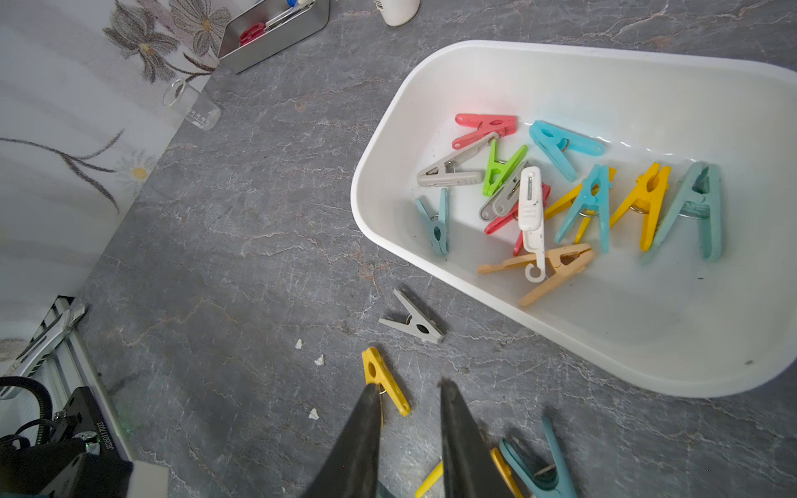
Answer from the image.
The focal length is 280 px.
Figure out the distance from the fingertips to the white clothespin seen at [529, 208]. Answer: That's about 15.2 cm.
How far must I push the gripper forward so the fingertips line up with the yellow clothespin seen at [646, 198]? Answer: Looks like 11.6 cm.
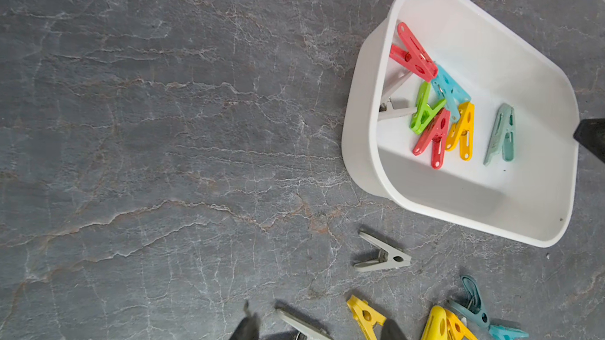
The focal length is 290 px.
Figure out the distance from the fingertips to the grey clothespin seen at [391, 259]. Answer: That's about 17.3 cm.
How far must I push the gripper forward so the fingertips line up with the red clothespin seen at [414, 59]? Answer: Looks like 20.5 cm.
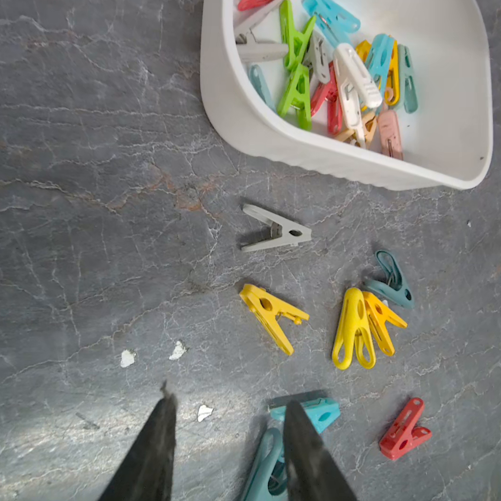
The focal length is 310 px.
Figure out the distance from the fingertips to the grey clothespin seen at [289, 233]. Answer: That's about 14.8 cm.
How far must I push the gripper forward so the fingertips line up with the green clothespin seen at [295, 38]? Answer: Looks like 21.1 cm.
